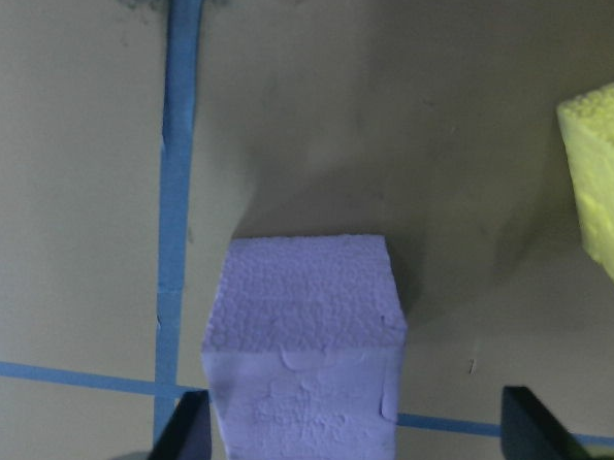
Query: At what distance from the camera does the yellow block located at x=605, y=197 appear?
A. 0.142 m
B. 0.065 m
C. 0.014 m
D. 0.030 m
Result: A
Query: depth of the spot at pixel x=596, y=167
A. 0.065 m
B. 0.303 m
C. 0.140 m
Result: C
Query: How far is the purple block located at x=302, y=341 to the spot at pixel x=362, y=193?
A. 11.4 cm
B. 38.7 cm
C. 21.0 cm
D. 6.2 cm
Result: D
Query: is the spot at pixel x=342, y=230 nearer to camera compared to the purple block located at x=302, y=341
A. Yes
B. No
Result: B
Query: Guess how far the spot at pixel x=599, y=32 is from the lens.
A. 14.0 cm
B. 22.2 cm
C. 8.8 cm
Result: A
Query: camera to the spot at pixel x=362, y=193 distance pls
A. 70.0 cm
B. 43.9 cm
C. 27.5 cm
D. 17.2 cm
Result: D
